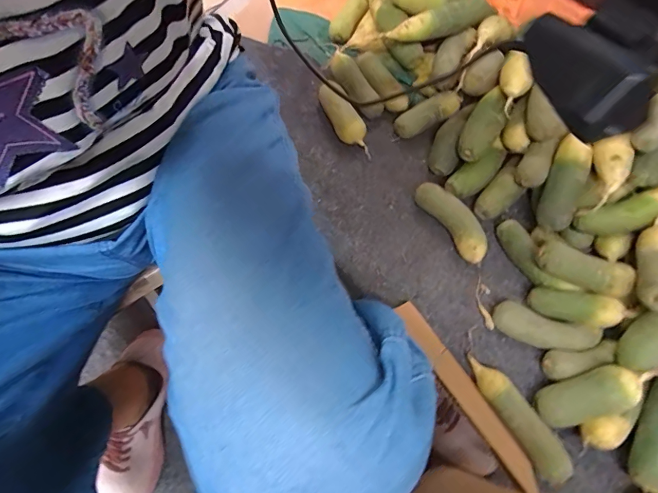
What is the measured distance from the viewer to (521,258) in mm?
669

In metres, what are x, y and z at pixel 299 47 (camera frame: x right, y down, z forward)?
(-0.061, -0.416, 0.858)

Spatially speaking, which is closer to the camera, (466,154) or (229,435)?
(229,435)

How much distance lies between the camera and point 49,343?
0.32 meters

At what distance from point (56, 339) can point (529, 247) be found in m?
0.64

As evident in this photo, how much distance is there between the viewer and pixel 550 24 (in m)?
0.20

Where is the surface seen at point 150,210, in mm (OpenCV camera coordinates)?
(-143, -29, 325)

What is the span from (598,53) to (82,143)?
27.5 cm

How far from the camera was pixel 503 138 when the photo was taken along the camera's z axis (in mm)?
720

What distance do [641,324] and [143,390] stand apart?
65.8 centimetres

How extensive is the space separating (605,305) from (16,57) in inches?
27.53

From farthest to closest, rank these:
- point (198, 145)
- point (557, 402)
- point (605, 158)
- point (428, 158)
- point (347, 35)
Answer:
point (347, 35), point (428, 158), point (605, 158), point (557, 402), point (198, 145)

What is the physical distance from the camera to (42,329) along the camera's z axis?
318mm

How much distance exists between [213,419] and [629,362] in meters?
0.60

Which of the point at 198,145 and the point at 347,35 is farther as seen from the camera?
the point at 347,35

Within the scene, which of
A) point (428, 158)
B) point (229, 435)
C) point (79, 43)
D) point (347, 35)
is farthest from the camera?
point (347, 35)

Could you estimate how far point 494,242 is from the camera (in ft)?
2.33

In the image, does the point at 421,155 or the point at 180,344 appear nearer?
the point at 180,344

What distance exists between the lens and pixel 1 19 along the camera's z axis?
181 mm

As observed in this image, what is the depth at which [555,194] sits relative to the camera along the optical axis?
660mm

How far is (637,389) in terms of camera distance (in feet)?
1.77

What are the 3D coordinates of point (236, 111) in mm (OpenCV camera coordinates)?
(-78, -113, 342)

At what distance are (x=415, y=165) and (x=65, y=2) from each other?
64.9 cm
